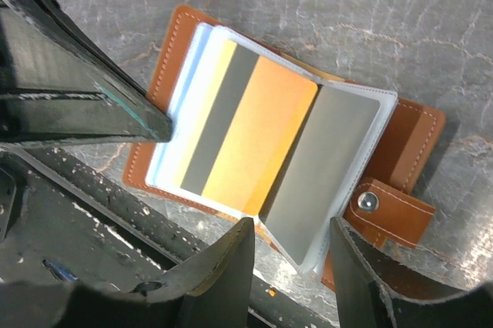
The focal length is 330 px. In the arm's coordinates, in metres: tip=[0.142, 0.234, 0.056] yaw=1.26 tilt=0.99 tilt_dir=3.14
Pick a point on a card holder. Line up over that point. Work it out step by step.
Card holder: at (408, 138)
Where the gripper would land: (326, 218)
Gap right in the picture ≈ 0.048 m
Gap up in the picture ≈ 0.039 m
Picture right, in the arm's axes = (cos(yaw), sin(yaw)) = (cos(1.26), sin(1.26)) = (0.306, 0.952)
Picture up, in the arm's axes = (-sin(yaw), cos(yaw)) = (-0.952, 0.306)
Move = gap right × picture right + gap up × picture up = 0.048 × (0.306, 0.952) + 0.039 × (-0.952, 0.306) = (-0.022, 0.058) m
New position = tip + move = (0.142, 0.234) + (-0.022, 0.058) = (0.120, 0.292) m
Distance to move = √((-0.022)² + 0.058²) = 0.062 m
Lined up before moving (within 0.02 m)? 0.062 ≥ 0.02, so no
